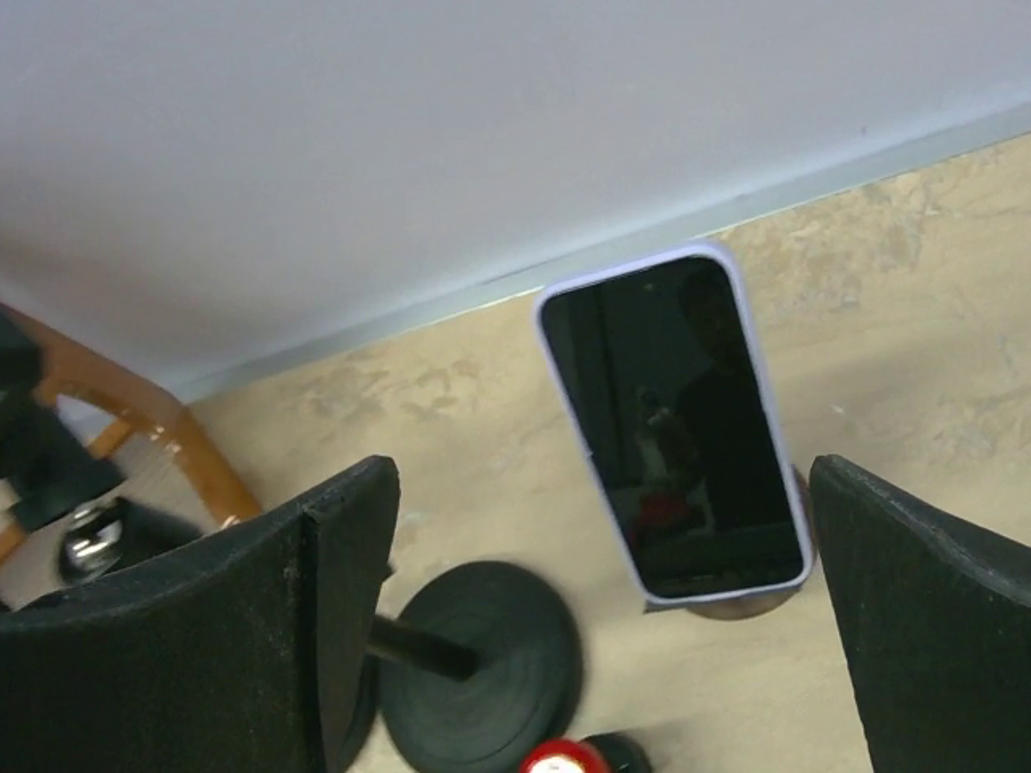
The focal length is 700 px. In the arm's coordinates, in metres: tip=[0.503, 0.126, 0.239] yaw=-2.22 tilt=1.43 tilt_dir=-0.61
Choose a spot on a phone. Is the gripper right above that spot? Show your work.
Phone: at (646, 329)
Where the gripper would land: (759, 654)
Gap right in the picture: about -0.006 m
Gap up in the picture: about 0.081 m
Picture right, in the arm's axes = (cos(yaw), sin(yaw)) = (cos(-2.22), sin(-2.22)) = (-0.605, -0.797)
Picture up, in the arm's axes = (-sin(yaw), cos(yaw)) = (0.797, -0.605)
Move = gap right * picture right + gap up * picture up = -0.006 * (-0.605, -0.797) + 0.081 * (0.797, -0.605) = (0.068, -0.044) m
Goal = tip + move = (0.503, 0.126) + (0.068, -0.044) = (0.571, 0.082) m
Length of the move = sqrt(0.068^2 + (-0.044)^2) = 0.081 m
Lined up (within 0.02 m)? 0.081 >= 0.02, so no
